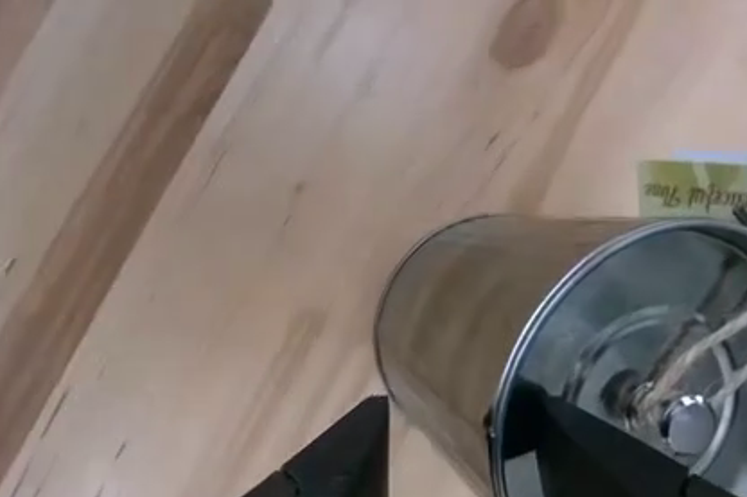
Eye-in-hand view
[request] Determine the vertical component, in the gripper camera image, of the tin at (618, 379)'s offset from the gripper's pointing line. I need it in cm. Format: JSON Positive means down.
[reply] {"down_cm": -0.9}
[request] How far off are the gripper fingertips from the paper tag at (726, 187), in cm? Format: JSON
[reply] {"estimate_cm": 8.7}
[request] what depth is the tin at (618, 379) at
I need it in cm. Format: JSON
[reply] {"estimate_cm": 11.0}
